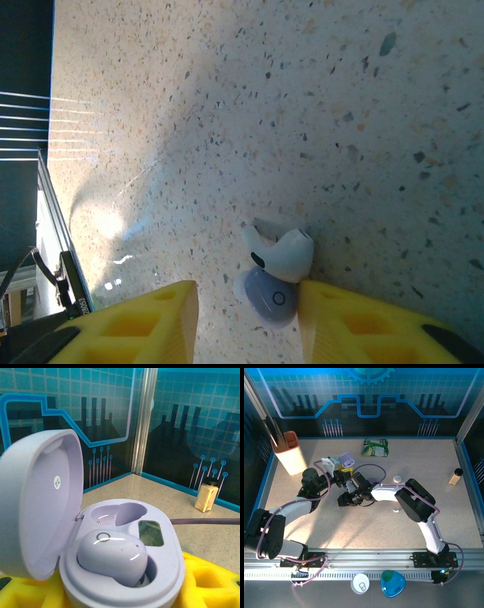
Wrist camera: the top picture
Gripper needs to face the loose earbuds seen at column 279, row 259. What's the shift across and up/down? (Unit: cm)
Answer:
right 1.0 cm, then up 1.1 cm
